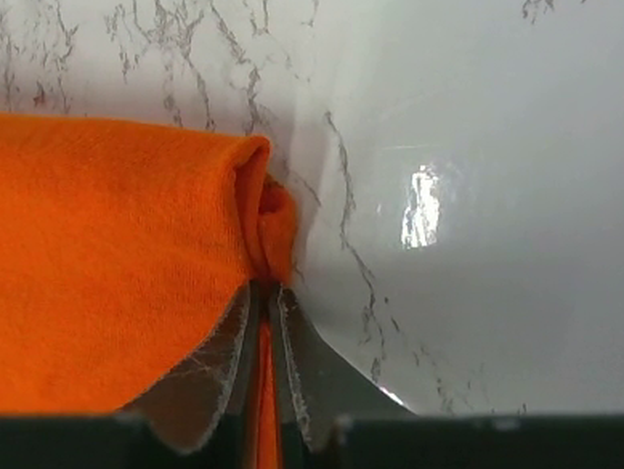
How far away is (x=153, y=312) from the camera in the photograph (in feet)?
0.54

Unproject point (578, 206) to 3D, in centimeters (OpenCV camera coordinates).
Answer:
(4.8, -0.5, 11.5)

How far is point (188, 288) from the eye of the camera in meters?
0.16

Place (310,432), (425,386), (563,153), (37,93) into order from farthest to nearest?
(37,93), (425,386), (563,153), (310,432)

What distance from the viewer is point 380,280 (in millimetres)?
139

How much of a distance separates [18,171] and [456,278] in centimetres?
12.1

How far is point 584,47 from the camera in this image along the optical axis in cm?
11.0

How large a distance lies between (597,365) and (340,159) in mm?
65

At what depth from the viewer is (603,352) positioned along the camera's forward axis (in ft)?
0.38

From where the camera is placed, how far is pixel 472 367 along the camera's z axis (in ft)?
0.43

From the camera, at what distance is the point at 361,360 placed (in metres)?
0.14

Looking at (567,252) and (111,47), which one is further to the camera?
(111,47)

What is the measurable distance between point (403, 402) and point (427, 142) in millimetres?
57

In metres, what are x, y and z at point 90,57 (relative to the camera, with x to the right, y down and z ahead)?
(-0.065, -0.052, 0.179)

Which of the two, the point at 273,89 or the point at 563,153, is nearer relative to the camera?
the point at 563,153

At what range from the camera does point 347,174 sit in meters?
0.14

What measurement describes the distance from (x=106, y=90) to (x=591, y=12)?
0.419 ft

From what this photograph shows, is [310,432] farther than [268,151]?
No

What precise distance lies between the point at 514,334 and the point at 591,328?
0.01m

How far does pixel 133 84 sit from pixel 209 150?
0.04 metres

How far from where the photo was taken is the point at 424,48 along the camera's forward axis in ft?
0.41

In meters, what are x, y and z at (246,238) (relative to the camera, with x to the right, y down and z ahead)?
(-0.015, 0.001, 0.144)

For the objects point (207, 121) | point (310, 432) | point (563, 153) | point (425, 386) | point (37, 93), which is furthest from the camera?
point (37, 93)
